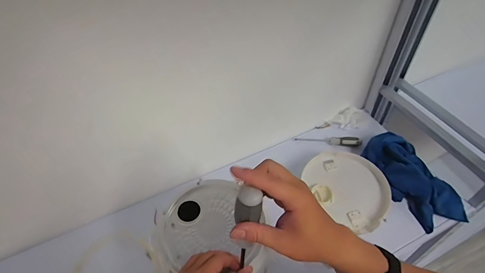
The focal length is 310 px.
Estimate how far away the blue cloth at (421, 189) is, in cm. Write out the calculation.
Opposite edges: (379, 134), (463, 221)
Real size ≈ 30.4 cm
Size in pixels = √((463 - 379)² + (221 - 134)²) = 121 px
Depth = focal length · real size / size in pixels = 310 · 30.4 / 121 = 77.9 cm
